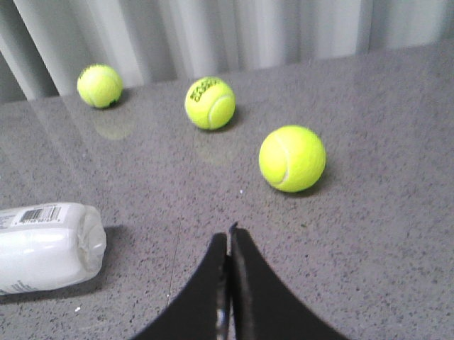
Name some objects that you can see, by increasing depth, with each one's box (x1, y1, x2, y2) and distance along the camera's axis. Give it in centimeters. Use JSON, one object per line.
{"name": "white plastic bottle", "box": [0, 203, 106, 295], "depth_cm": 28.0}
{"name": "yellow tennis ball", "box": [259, 125, 326, 192], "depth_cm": 33.3}
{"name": "yellow tennis ball", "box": [184, 76, 236, 130], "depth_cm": 44.5}
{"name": "yellow tennis ball", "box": [77, 64, 123, 108], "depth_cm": 54.7}

